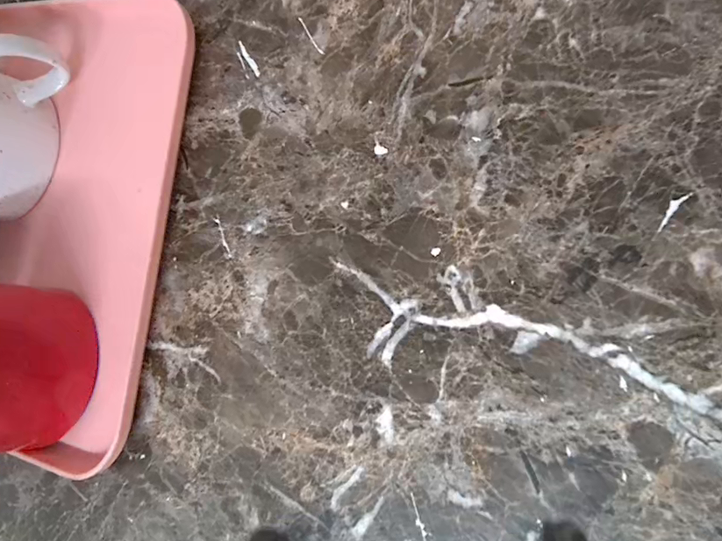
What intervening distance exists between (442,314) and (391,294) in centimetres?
2.7

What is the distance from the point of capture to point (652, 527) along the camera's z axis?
0.219 meters

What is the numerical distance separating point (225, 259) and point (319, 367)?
0.267 ft

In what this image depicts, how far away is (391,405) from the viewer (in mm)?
277

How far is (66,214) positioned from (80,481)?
15.4 centimetres

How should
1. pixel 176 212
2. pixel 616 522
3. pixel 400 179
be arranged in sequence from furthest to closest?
pixel 176 212, pixel 400 179, pixel 616 522

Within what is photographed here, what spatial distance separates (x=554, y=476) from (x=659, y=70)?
160 millimetres

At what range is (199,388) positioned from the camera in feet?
1.097

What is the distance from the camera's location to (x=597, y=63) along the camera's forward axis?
23.8cm

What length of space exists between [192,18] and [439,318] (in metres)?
0.233

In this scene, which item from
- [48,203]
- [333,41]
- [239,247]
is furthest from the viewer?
[48,203]

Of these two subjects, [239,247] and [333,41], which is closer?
[333,41]

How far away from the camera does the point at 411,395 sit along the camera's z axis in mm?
272

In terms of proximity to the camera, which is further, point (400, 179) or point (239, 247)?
point (239, 247)

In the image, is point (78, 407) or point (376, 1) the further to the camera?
point (78, 407)

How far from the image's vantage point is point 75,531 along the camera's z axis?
373 millimetres

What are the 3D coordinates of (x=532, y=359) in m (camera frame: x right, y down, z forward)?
(0.073, 0.034, 0.245)

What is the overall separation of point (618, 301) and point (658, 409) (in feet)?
0.134

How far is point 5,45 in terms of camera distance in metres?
0.357

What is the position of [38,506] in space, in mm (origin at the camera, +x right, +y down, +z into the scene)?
(-193, 132, 391)

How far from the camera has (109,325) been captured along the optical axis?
370 millimetres

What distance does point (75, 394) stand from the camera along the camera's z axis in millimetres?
360

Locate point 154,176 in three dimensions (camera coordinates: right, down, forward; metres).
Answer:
(-0.120, -0.054, 0.360)
